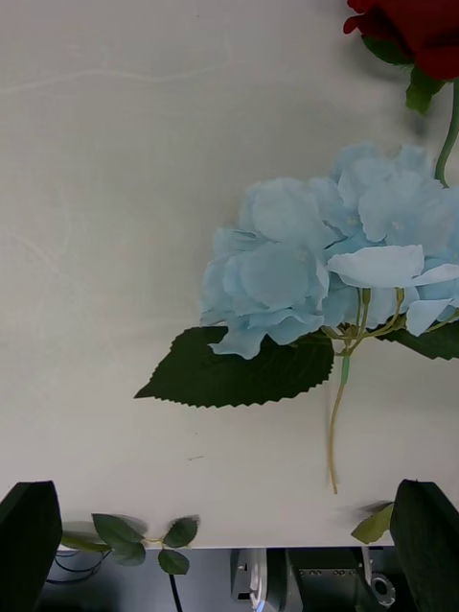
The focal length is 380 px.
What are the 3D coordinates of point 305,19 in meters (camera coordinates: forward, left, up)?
(0.170, -0.035, 0.131)

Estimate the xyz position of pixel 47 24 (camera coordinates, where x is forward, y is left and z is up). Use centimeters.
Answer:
(16.8, 8.2, 12.8)

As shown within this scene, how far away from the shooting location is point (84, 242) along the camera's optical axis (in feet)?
0.722

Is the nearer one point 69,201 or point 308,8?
point 308,8

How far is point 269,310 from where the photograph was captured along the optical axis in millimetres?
177

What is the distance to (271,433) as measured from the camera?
30.8 cm

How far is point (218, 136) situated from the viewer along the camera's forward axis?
0.636 ft

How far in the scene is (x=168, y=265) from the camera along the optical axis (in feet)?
0.753

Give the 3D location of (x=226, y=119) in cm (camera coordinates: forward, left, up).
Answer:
(19.0, 0.1, 9.5)

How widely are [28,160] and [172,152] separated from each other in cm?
7.7

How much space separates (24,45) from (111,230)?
9.3cm

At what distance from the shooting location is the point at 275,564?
1.918 ft

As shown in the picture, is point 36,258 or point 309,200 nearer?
point 309,200

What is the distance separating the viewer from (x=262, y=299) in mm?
178

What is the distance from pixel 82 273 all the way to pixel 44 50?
0.377ft

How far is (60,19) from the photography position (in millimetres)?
167

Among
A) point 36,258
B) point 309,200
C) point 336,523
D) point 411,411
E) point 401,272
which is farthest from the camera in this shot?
point 336,523

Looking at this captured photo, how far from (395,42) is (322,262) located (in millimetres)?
95

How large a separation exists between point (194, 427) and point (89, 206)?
185mm

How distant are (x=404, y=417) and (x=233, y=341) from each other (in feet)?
0.653

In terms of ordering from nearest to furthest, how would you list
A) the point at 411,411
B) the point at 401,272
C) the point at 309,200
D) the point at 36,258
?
1. the point at 401,272
2. the point at 309,200
3. the point at 36,258
4. the point at 411,411

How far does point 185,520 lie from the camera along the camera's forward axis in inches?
14.47

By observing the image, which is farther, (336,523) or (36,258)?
(336,523)
